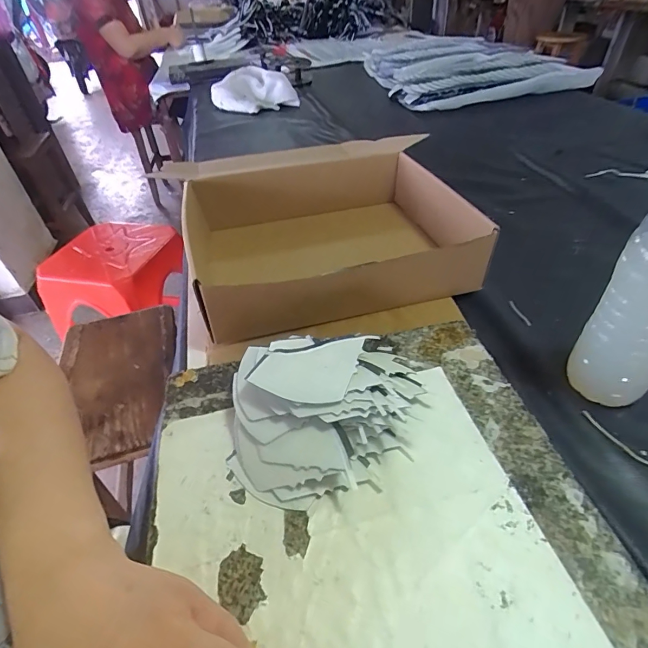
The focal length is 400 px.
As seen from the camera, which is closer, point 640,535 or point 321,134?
point 640,535

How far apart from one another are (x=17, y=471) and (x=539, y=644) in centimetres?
32.6

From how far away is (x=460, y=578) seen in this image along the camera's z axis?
0.809 ft

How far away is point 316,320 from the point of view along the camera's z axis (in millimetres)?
436

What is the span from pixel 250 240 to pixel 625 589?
0.563 metres

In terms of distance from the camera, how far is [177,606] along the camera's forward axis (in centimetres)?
20.4

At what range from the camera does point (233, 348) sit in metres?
0.434

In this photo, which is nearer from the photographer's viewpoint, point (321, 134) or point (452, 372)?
point (452, 372)

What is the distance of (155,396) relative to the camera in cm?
68.1

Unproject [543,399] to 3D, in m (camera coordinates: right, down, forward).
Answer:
(0.202, 0.069, 0.367)

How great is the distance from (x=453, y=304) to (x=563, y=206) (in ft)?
1.091

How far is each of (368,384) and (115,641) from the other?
0.197m

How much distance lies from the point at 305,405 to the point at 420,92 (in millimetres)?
1082

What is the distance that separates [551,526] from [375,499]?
0.383 ft

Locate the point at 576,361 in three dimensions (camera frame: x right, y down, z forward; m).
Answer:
(0.237, 0.035, 0.375)

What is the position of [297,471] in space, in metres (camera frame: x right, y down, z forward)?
(-0.019, 0.104, 0.282)

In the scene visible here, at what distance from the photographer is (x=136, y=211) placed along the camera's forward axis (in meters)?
2.322

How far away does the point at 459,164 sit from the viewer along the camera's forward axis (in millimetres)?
808

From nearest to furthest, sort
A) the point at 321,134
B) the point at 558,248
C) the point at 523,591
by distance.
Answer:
1. the point at 523,591
2. the point at 558,248
3. the point at 321,134

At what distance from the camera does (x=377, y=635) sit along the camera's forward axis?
0.227 meters

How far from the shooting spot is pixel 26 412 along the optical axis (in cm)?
28.5

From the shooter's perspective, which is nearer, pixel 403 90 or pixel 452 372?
pixel 452 372

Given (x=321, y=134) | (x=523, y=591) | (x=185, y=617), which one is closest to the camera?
(x=185, y=617)
